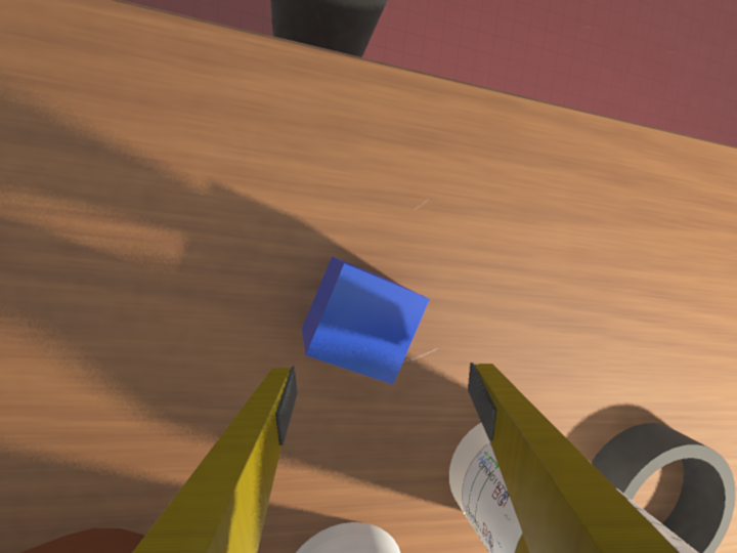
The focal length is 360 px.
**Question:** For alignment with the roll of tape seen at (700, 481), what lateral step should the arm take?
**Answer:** Around 20.9 centimeters to the right.

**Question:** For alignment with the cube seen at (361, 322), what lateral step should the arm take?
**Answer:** Around 0.8 centimeters to the left.

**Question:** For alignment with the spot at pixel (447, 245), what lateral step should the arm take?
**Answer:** Around 3.6 centimeters to the right.

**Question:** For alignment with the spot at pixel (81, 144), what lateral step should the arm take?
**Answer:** Around 11.9 centimeters to the left.

